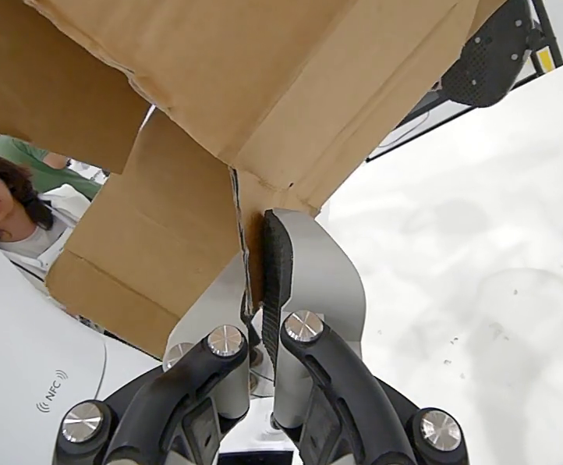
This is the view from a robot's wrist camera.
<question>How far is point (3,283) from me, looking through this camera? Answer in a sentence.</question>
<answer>Point (3,283) sits about 32.5 cm away.</answer>
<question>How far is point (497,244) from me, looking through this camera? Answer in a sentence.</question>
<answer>Point (497,244) sits about 35.6 cm away.</answer>
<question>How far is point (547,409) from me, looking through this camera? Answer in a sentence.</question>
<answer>Point (547,409) sits about 24.6 cm away.</answer>
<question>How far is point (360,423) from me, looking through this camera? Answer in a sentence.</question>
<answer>Point (360,423) sits about 6.7 cm away.</answer>
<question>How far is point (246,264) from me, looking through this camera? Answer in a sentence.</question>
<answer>Point (246,264) sits about 11.3 cm away.</answer>
